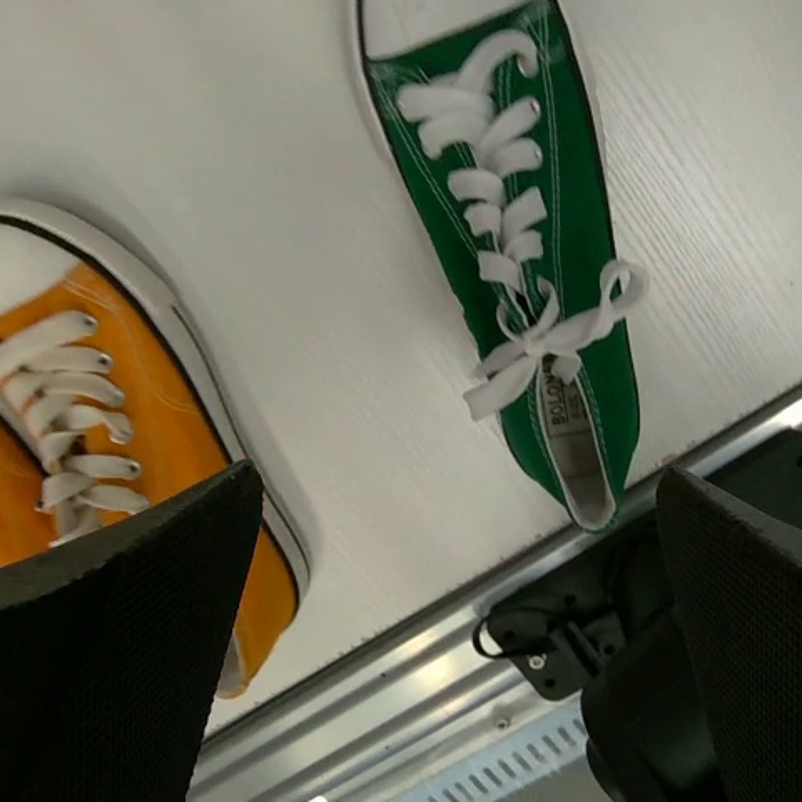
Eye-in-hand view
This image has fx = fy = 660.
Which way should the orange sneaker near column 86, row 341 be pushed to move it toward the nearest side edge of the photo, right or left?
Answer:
left
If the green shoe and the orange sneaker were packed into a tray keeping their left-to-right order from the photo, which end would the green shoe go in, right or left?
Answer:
right
